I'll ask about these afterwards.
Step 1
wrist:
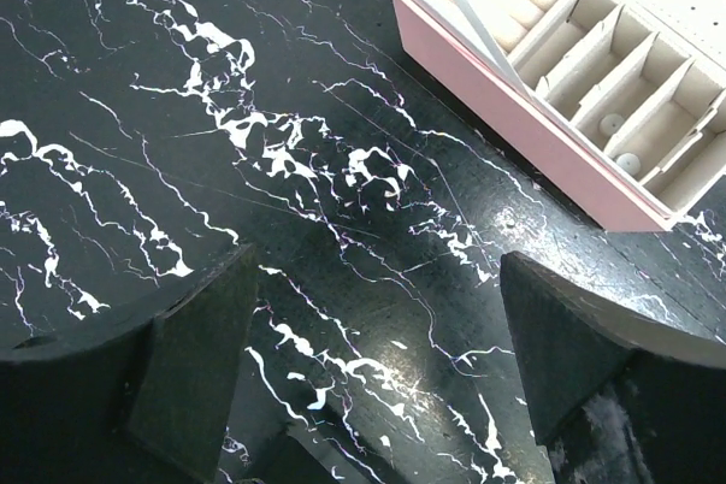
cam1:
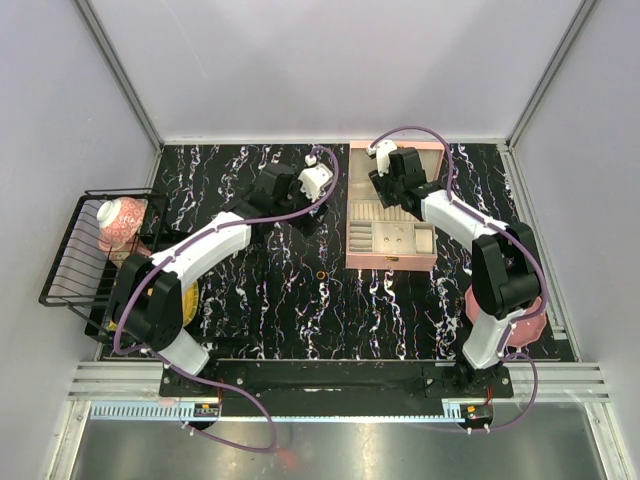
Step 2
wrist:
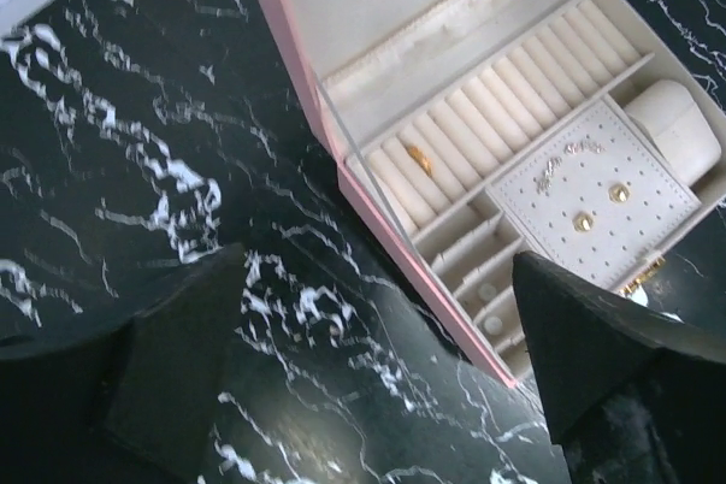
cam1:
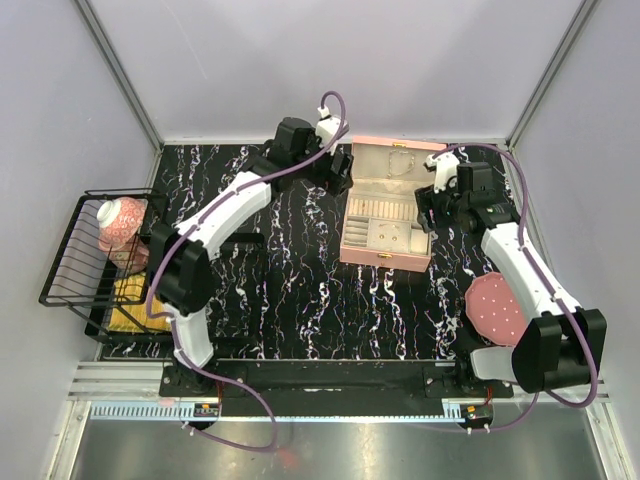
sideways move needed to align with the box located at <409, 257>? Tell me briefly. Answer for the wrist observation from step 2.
Best guess: 1.5 cm to the right.
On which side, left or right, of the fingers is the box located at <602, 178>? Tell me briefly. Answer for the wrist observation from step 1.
Going by the photo, right.
